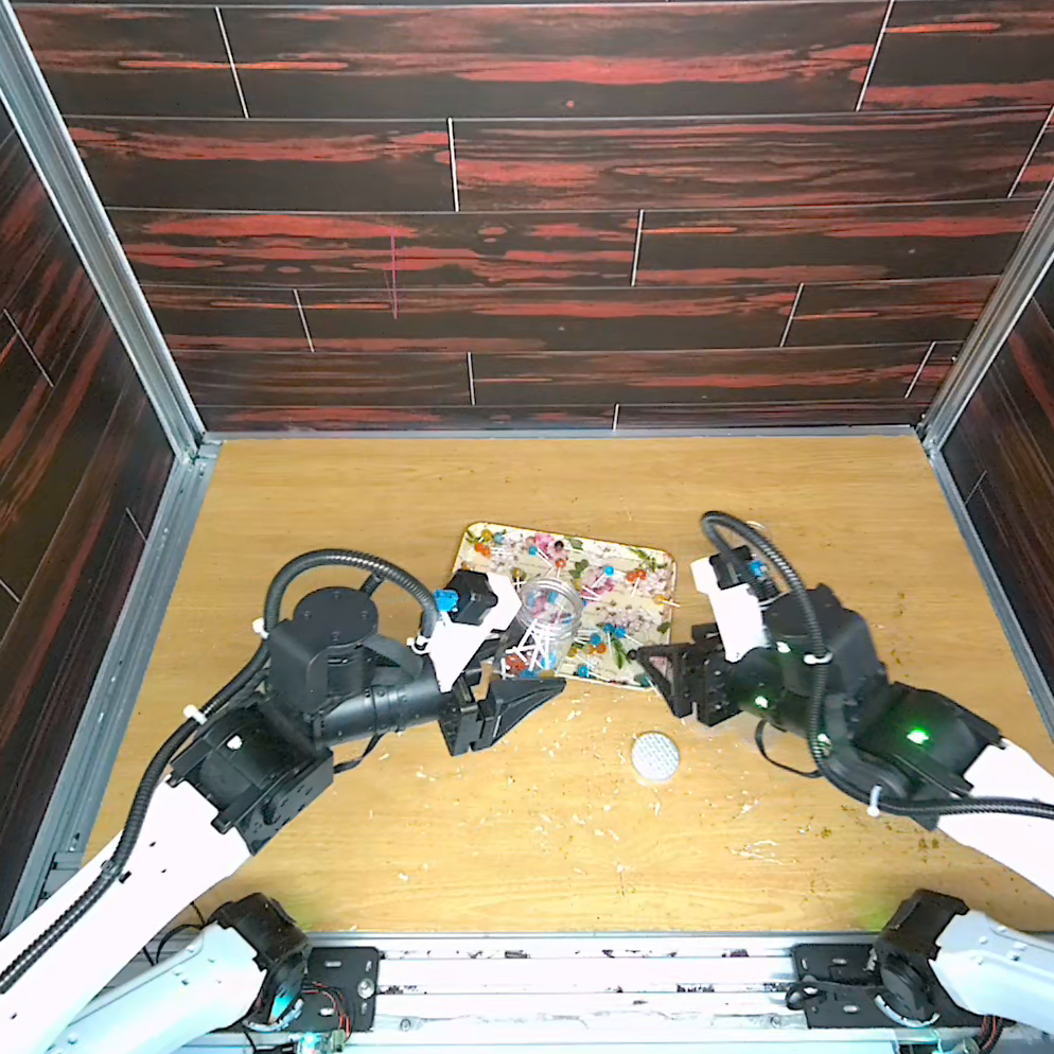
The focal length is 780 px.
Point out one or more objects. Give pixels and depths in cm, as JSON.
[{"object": "metal front rail frame", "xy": [458, 1004], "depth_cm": 75.0}]
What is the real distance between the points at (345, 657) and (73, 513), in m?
0.62
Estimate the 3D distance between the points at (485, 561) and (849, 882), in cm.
56.6
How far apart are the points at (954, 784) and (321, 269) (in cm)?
88.9
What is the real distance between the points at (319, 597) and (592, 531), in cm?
61.2
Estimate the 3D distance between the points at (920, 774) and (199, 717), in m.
0.49
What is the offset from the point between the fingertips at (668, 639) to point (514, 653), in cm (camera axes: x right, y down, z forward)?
-14.9, -0.9, -12.0
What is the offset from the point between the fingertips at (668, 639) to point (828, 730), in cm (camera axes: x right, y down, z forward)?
7.9, 3.2, -19.7
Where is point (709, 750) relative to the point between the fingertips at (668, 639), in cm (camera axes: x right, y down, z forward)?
7.6, 15.3, 14.8
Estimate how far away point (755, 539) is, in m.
0.52
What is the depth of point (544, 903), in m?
0.80
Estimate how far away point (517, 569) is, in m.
1.05
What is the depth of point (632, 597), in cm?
103.1
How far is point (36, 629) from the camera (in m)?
0.89
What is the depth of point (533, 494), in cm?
115.3
